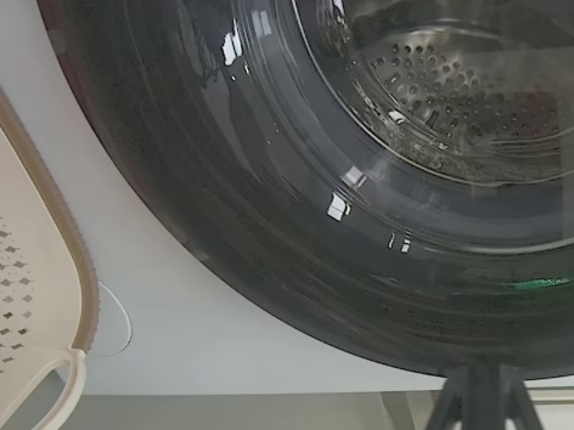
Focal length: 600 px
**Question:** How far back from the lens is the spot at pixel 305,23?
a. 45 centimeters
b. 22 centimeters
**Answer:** a.

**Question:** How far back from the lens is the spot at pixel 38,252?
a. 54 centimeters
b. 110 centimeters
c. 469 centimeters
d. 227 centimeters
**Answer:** a.

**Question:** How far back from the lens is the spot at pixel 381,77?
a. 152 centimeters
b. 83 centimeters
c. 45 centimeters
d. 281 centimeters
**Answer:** c.

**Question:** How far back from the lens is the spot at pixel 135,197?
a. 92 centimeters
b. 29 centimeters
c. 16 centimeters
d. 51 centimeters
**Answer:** d.

